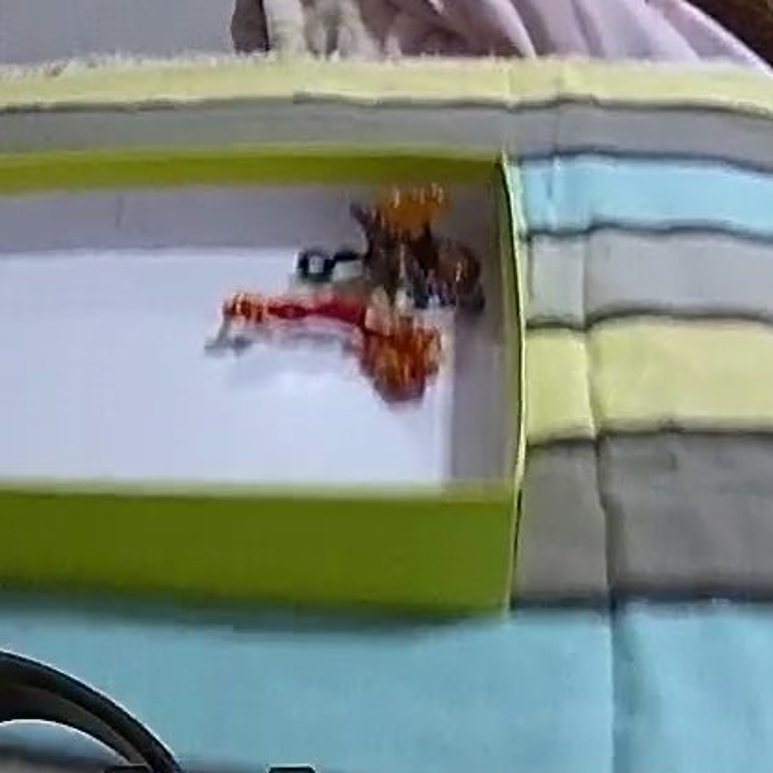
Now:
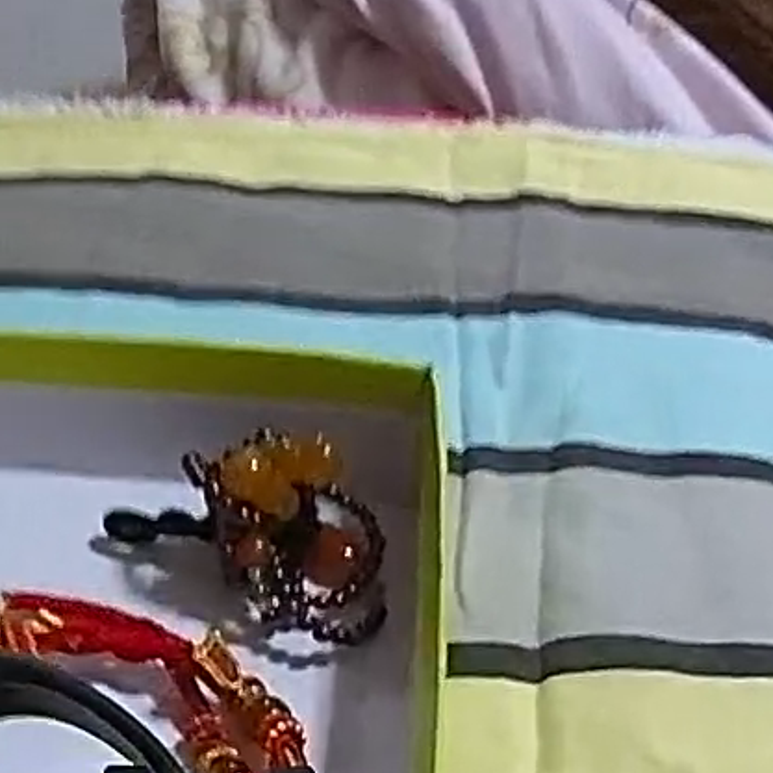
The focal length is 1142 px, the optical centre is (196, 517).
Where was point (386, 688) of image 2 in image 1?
[488, 339]
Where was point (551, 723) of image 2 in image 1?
[596, 346]
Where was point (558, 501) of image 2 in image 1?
[592, 249]
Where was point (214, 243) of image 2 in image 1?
[346, 132]
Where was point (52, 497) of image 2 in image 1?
[258, 260]
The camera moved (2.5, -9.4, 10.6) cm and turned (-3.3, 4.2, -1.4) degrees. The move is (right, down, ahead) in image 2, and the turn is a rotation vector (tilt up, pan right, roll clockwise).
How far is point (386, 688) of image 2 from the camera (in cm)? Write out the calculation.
Match in image 1: (488, 339)
Lens distortion: too large to triangulate
Depth ≈ 19.4 cm
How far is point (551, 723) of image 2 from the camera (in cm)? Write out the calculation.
Match in image 1: (596, 346)
Lens distortion: too large to triangulate
Depth ≈ 18.6 cm
